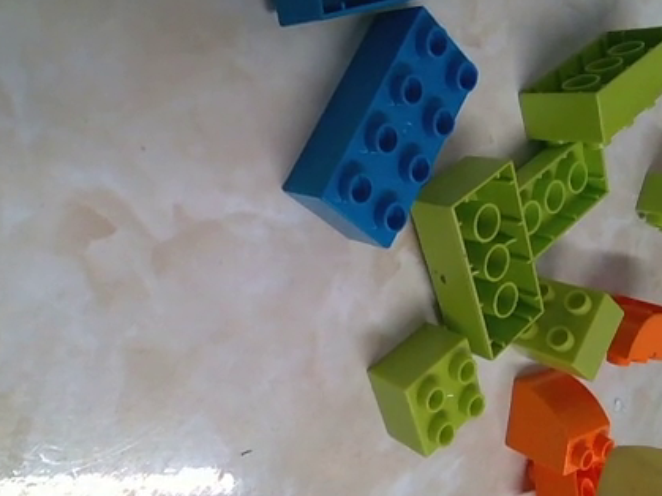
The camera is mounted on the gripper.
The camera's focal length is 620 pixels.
Prompt: Which is nearer to us in this shot, the blue brick at (387,122) or the green brick at (428,389)?
Response: The blue brick

Prompt: Determine the distance from the blue brick at (387,122) to the green brick at (428,389). Report lengths in millimeters.
Response: Approx. 89 millimetres

Prompt: Looking at this photo, would you say the spot at (375,120) is nearer to the camera than the spot at (82,49)?
Response: Nope

Prompt: The spot at (357,201) from the spot at (82,49), distance, in millimeters?
Response: Approx. 80 millimetres

Prompt: Say which is nearer to the lens: the spot at (263,266) or the spot at (351,435).
Response: The spot at (263,266)

